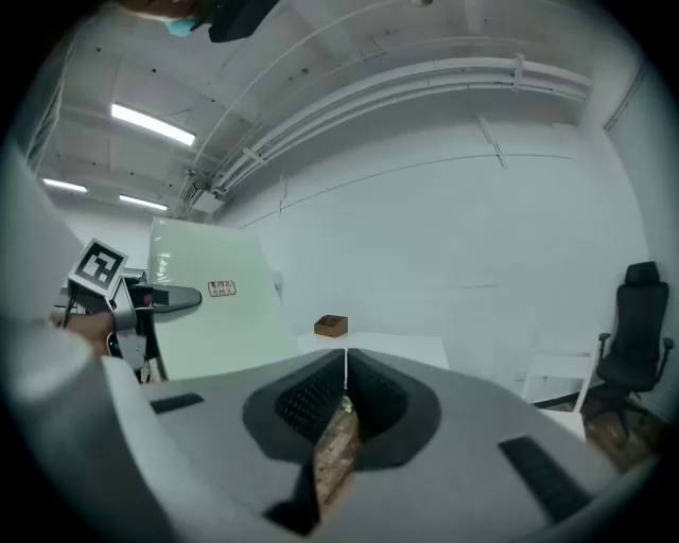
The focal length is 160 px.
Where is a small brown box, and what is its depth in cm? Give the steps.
Location: (332, 325)
Edge pixels: (314, 326), (347, 326)
Size in the image = 347 − 314 = 33 px
True size ≈ 24.1 cm
Depth = focal length × true size ÷ size in the image = 160 × 24.1 ÷ 33 = 116.8 cm
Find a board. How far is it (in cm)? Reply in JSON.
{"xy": [213, 313], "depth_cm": 22.5}
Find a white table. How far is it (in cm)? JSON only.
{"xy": [404, 346], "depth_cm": 84.6}
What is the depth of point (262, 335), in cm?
28.3
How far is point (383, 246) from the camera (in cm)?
134.0
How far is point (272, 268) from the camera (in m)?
1.924
